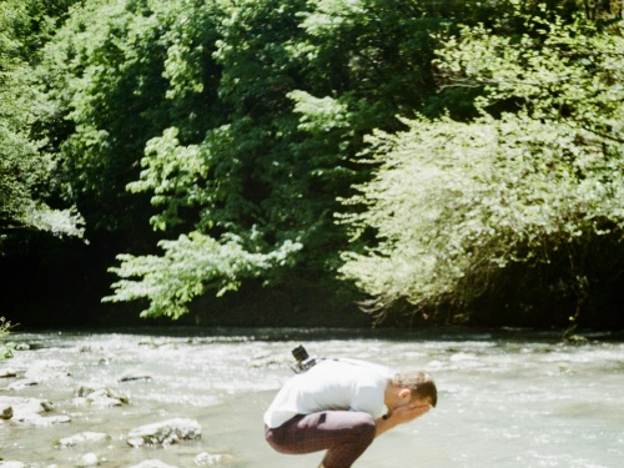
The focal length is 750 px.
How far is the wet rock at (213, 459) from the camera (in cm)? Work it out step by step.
Opposite edges: (193, 459), (229, 457)
Actual size ≈ 29.5 cm
Size in pixels = √((229 - 193)² + (459 - 457)²) = 36 px
Distance from the camera = focal length · actual size / size in pixels = 750 · 29.5 / 36 = 614.6 cm
